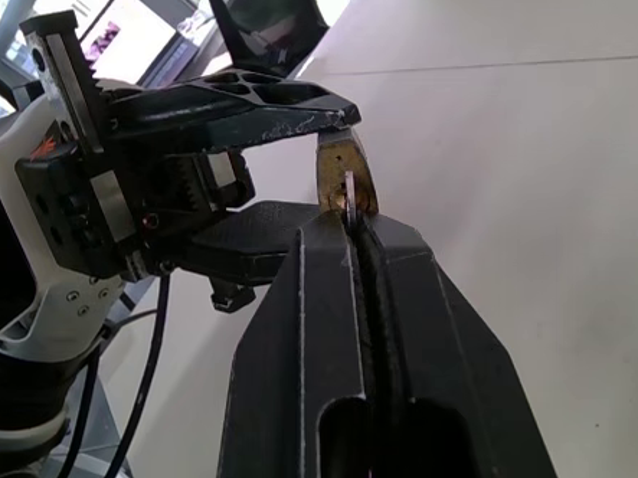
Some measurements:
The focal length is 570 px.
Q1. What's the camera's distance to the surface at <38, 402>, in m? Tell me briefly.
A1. The surface at <38, 402> lies at roughly 0.248 m from the camera.

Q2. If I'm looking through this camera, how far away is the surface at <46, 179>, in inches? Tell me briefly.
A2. The distance between the lens and the surface at <46, 179> is 5.7 in.

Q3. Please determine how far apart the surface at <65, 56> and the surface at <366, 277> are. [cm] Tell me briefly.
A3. Between the surface at <65, 56> and the surface at <366, 277>, the distance is 11.0 cm.

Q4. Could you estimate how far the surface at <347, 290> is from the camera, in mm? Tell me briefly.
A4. The distance between the lens and the surface at <347, 290> is 71 mm.

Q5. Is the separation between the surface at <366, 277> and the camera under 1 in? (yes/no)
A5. no

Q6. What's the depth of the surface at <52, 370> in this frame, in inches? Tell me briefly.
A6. The surface at <52, 370> has a depth from the camera of 9.6 in.

